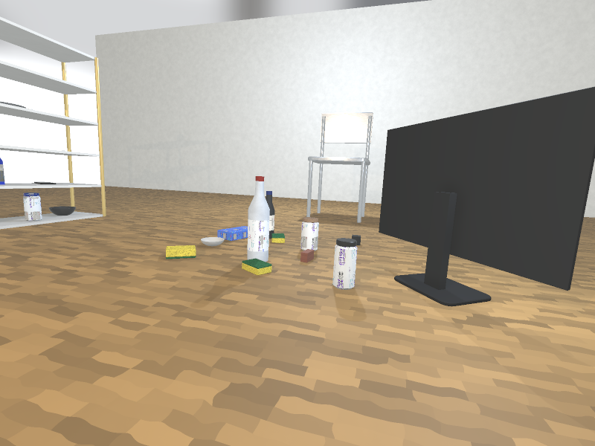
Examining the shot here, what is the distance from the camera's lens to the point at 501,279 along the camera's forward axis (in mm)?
998

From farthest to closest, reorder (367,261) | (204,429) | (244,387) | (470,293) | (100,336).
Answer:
(367,261) → (470,293) → (100,336) → (244,387) → (204,429)

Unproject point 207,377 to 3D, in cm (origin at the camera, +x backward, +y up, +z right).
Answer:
(-45.1, -23.2, -13.6)

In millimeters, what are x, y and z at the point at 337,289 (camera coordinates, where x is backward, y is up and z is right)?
(-835, -185, 111)

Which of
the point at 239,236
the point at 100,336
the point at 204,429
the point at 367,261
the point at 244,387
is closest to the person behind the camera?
the point at 204,429

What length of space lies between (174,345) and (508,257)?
0.726 m

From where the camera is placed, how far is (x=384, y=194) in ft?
3.629

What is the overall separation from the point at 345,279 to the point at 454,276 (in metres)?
0.428

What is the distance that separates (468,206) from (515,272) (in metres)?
0.192

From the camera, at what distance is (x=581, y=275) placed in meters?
1.084

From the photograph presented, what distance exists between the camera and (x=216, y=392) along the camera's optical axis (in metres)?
0.421

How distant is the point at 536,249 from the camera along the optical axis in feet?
2.061

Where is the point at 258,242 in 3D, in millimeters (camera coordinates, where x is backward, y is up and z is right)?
(-1046, -69, -136)

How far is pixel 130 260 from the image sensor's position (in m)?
1.016

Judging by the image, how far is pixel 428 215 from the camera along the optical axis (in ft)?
2.969

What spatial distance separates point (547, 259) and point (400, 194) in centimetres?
47.2

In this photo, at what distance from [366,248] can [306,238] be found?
0.978 ft

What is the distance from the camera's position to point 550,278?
604mm

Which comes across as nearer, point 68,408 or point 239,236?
point 68,408

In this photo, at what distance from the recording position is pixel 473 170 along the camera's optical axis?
764 millimetres

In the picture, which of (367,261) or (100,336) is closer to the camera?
(100,336)

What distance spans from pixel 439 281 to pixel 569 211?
344 mm

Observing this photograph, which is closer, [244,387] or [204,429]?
[204,429]
